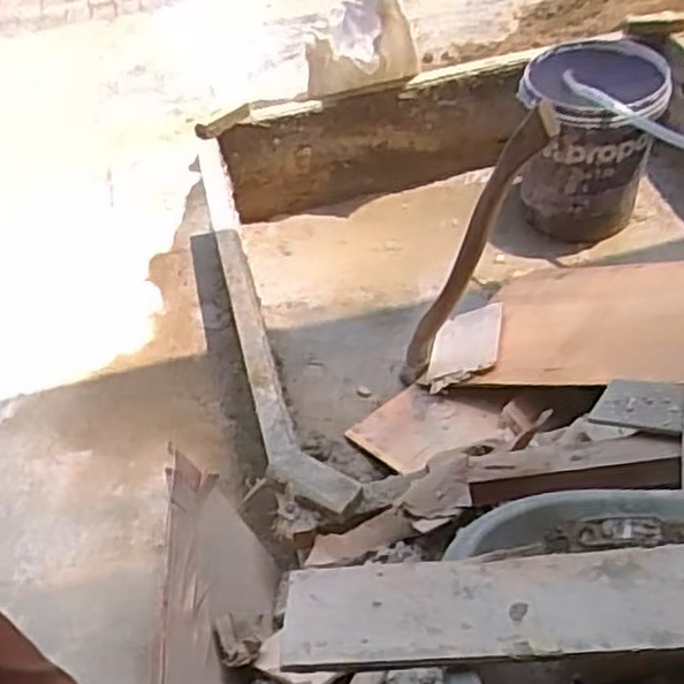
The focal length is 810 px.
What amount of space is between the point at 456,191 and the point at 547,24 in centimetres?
88.7

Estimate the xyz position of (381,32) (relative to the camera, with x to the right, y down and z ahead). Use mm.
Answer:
(86, -678, 1866)

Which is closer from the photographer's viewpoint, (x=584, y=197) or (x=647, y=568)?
(x=647, y=568)

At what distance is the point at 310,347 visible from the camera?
1846mm

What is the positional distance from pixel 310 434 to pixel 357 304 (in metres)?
0.446

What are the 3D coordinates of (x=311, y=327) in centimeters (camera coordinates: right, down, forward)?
(-7.1, -3.1, 187.2)

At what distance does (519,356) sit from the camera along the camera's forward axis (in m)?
1.604

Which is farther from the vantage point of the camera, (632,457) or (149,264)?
(149,264)

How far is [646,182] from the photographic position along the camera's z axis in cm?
206.6

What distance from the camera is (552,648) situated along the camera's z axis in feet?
1.791

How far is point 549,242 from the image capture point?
201.4 cm

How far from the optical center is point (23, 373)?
1.978 meters

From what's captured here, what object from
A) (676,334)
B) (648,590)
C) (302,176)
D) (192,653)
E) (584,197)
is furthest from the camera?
(302,176)

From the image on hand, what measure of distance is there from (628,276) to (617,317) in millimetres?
136

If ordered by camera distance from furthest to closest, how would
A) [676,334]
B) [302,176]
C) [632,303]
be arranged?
[302,176] > [632,303] > [676,334]

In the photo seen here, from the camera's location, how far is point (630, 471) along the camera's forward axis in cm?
92.3

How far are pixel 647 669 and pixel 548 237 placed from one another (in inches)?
57.67

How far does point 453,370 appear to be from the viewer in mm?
1613

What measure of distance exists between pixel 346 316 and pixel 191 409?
1.381 feet

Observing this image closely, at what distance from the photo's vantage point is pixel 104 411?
70.22 inches

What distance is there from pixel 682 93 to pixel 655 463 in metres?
1.348

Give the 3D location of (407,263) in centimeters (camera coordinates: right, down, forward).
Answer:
(15.6, -18.7, 198.8)

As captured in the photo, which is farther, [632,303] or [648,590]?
[632,303]
